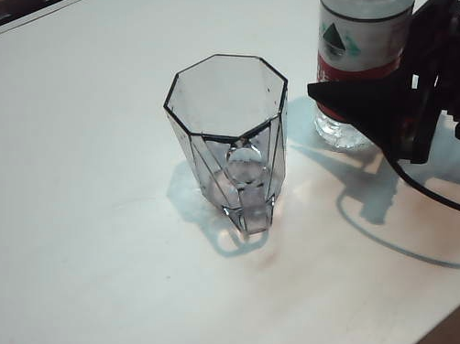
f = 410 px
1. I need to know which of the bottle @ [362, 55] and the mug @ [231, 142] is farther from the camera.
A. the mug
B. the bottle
B
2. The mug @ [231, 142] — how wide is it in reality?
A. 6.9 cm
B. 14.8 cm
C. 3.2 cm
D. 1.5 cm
A
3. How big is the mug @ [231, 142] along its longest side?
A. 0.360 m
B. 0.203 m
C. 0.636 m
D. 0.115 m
D
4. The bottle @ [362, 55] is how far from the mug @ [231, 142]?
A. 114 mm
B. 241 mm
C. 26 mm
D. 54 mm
A
